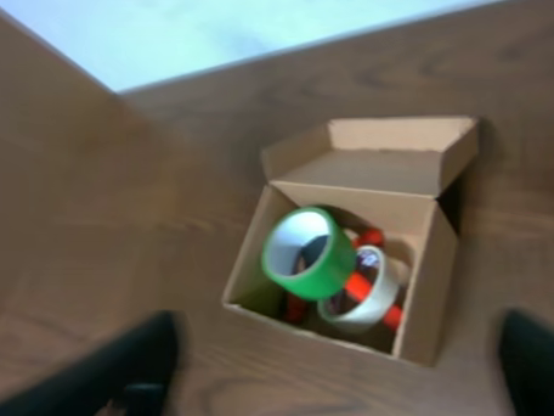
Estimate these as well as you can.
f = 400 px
Ignoring left-right and up-down, how far ahead of the fingers along the gripper's pointing direction is the box seen at 371,167? Use a full sentence. -> Moving straight along its axis, the tool tip reaches the level of the box seen at 371,167 after 33.7 cm.
Question for the scene: gripper goes 20 cm ahead in its facing direction — is the green tape roll seen at 309,223 still beyond it? True or false? -> true
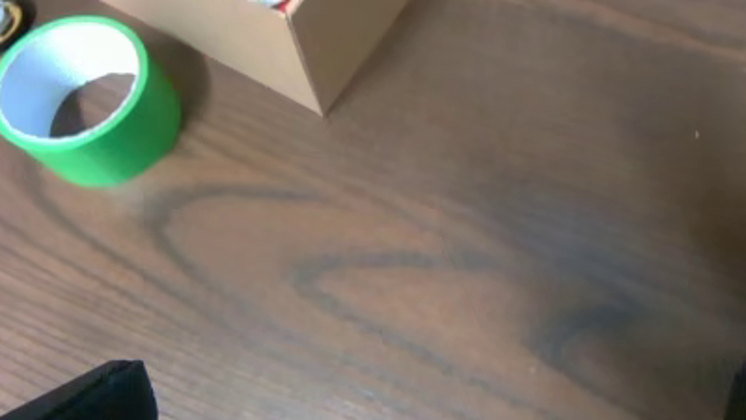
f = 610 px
Ignoring left-right and up-down, how far ahead of the fingers along the gripper's pointing direction is the green tape roll seen at 79,49? Use a full sentence. -> Moving straight along its axis, the tool tip reaches the level of the green tape roll seen at 79,49 after 29.4 cm.
